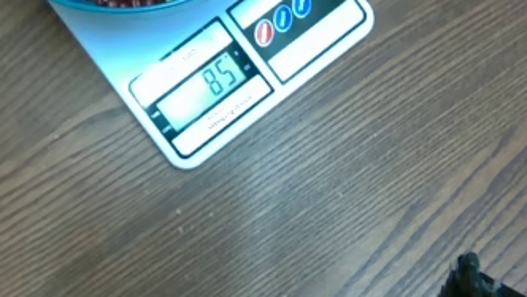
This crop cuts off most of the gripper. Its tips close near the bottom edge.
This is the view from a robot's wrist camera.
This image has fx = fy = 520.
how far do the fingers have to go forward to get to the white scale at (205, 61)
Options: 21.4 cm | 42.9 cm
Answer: 21.4 cm
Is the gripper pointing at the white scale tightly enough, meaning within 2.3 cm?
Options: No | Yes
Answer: No
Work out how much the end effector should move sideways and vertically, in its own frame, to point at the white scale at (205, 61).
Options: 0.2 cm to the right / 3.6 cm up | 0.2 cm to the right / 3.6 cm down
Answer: 0.2 cm to the right / 3.6 cm down
